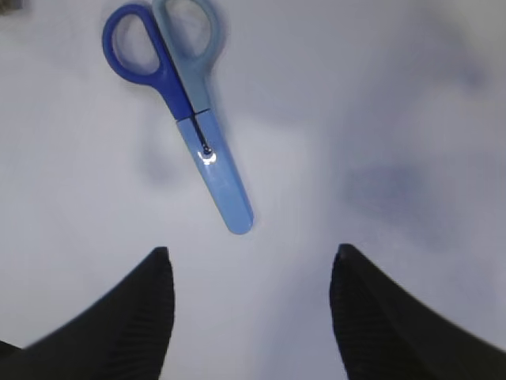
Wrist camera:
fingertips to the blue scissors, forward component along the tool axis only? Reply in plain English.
8 cm.
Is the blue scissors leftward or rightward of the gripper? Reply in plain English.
Left, that's it.
